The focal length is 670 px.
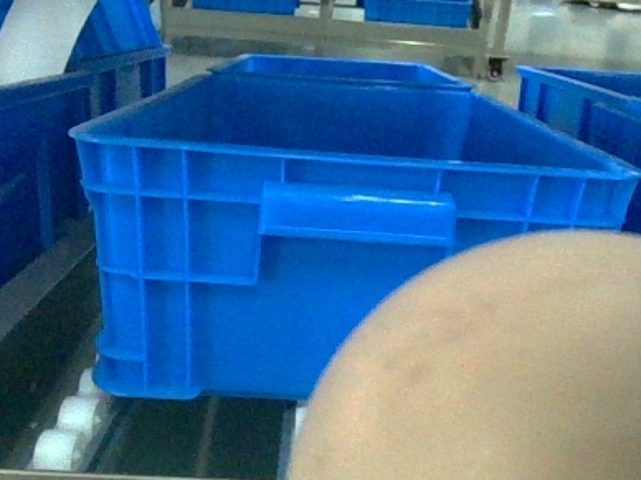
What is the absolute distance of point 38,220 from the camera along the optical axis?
0.617 meters

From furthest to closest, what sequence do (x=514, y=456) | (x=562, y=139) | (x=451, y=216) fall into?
1. (x=562, y=139)
2. (x=451, y=216)
3. (x=514, y=456)

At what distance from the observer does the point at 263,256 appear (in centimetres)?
38.1

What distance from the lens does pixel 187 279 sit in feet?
1.244

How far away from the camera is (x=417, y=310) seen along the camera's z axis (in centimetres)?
8.5

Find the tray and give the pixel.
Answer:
[357, 296]

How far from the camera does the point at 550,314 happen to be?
7.5 cm

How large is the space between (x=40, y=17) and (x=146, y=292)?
0.430 meters

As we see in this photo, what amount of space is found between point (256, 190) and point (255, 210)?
0.45 inches

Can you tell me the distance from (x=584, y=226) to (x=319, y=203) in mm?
153

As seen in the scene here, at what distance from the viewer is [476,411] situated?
0.069 m

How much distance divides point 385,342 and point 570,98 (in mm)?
908

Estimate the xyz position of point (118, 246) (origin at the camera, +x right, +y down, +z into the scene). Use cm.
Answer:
(-11.4, 0.4, 38.0)

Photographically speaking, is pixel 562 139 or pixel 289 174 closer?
pixel 289 174

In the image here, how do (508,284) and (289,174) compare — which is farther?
(289,174)

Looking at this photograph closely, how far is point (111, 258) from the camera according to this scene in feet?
1.257

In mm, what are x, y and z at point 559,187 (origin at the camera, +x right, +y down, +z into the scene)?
(130, -29, 364)

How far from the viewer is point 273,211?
35.3 centimetres
